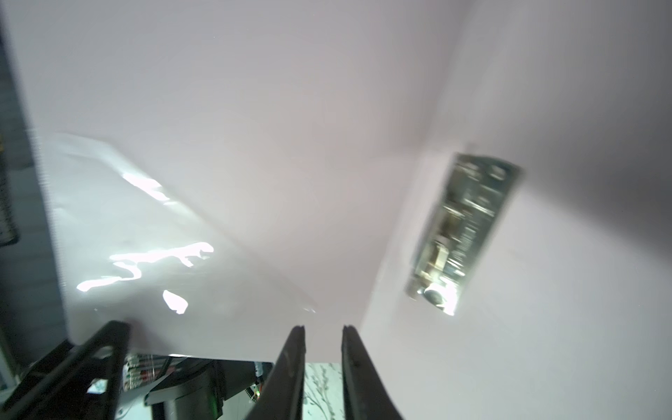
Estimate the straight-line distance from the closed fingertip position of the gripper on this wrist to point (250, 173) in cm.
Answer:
9.0

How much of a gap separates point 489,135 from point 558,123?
29 mm

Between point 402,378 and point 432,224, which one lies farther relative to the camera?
point 402,378

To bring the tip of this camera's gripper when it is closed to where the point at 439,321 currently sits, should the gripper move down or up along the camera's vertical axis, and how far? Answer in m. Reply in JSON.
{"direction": "down", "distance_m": 0.025}

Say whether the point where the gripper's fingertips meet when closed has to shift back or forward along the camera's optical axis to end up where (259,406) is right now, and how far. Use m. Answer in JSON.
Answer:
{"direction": "back", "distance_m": 0.036}

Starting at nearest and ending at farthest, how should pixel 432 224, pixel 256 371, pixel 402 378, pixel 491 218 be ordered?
pixel 491 218 → pixel 432 224 → pixel 402 378 → pixel 256 371

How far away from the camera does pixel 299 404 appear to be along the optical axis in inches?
3.03

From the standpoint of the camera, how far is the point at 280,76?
0.398ft

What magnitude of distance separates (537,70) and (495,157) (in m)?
0.042

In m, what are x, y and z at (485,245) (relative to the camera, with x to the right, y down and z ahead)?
(0.095, 0.022, 0.138)

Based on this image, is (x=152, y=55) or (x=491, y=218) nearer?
(x=152, y=55)

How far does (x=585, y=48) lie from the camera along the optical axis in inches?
4.08

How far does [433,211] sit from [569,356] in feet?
0.301

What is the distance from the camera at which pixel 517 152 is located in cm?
12.5

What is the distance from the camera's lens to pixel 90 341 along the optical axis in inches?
6.29

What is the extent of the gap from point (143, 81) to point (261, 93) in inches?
2.20

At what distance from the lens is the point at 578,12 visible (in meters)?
0.106

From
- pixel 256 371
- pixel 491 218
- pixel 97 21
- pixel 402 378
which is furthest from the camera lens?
pixel 256 371

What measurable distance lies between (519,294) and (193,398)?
1.302 ft

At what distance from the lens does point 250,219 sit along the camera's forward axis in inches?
5.81

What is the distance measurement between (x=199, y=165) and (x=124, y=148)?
3.5 cm

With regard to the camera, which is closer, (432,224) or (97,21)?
(97,21)

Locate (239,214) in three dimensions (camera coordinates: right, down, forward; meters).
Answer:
(-0.052, 0.006, 0.145)

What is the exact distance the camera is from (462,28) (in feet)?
0.454

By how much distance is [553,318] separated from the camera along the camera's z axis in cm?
11.7

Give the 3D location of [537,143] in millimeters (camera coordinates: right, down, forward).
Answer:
(107, -29, 119)

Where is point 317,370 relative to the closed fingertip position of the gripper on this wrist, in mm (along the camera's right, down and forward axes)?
(-7, 138, 192)
